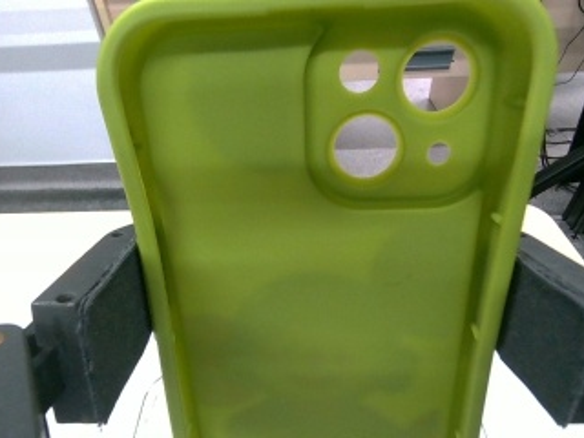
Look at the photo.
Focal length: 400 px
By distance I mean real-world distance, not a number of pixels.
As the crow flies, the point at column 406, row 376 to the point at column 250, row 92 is 0.070 m.
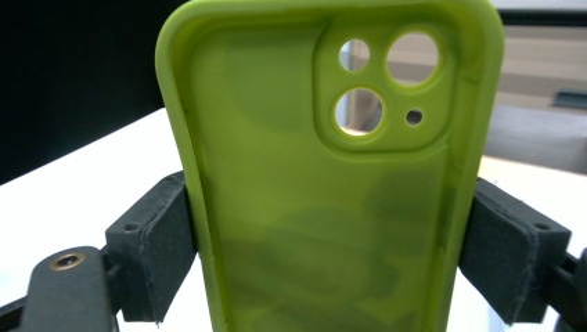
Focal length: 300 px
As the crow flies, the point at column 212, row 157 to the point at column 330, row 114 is 0.031 m.
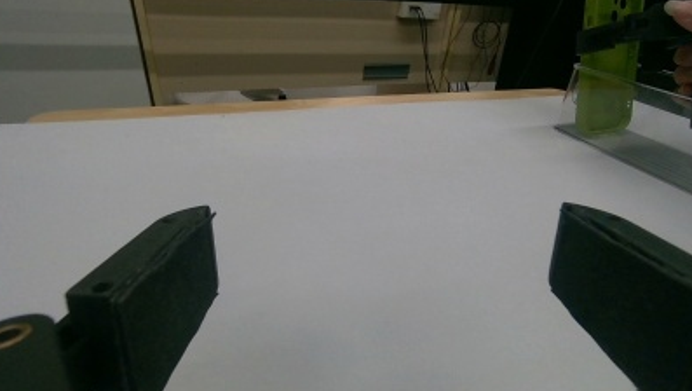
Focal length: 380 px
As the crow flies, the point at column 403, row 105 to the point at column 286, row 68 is 1.067 m.
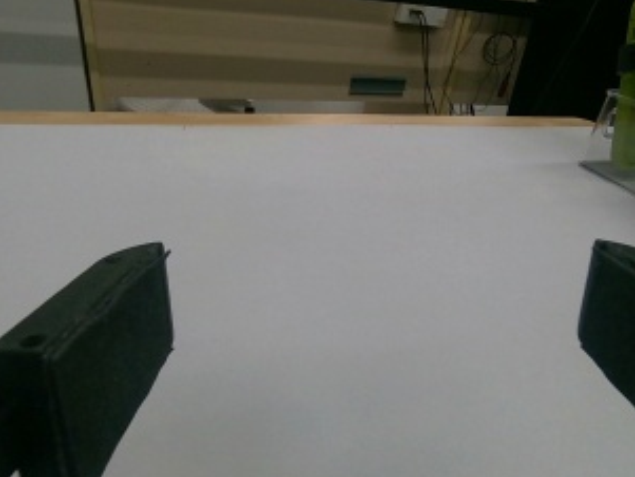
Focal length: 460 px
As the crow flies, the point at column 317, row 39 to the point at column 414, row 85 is 0.403 m.
